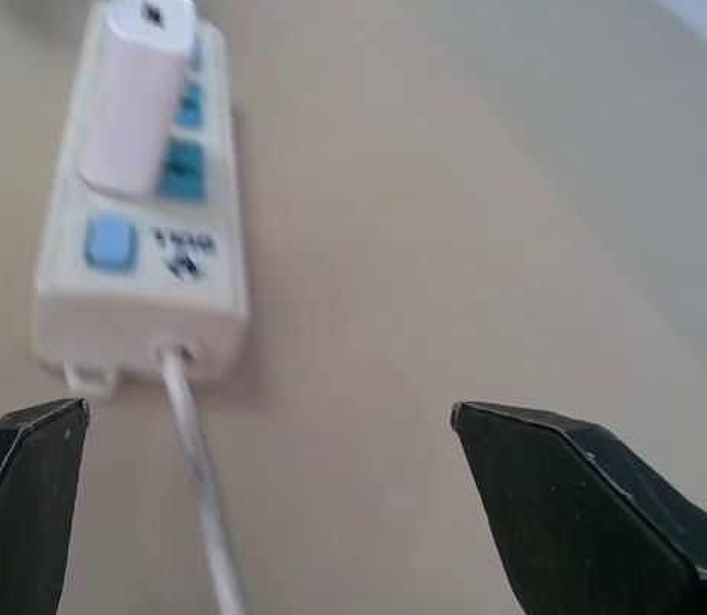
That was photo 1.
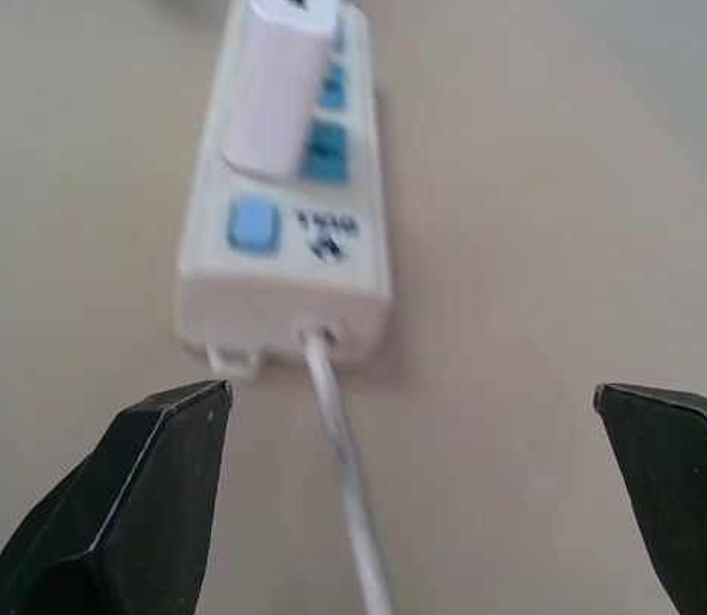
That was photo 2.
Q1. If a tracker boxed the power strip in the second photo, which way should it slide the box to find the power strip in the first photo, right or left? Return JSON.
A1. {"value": "left"}

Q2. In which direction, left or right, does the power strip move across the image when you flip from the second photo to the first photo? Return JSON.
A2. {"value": "left"}

